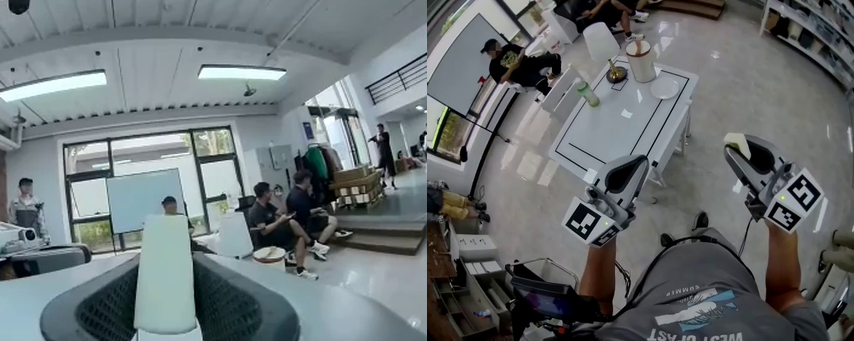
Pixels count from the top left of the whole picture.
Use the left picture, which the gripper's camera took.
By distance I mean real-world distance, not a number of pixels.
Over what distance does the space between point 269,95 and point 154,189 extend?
9.751 feet

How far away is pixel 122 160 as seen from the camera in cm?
317.3

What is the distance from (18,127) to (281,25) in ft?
14.09

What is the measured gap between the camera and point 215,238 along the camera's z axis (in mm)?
3151

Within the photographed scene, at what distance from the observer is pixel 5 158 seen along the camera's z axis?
2.01 metres

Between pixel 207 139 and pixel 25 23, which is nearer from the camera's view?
pixel 25 23

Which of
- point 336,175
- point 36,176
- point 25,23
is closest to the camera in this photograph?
point 25,23

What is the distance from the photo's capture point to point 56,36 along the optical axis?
1.03m

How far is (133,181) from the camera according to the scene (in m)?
2.65

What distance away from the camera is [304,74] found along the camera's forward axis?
10.108 feet

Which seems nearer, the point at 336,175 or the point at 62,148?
the point at 62,148

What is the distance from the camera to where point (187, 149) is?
12.148 ft

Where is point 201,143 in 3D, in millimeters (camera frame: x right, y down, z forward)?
(-256, -558, 3827)

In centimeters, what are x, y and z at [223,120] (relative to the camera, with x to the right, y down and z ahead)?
(23.7, -105.0, 386.8)

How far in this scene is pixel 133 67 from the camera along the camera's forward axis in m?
1.90

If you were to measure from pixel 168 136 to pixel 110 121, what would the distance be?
1.19 m

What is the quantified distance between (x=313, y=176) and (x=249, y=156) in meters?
1.63

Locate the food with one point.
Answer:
[166, 273]
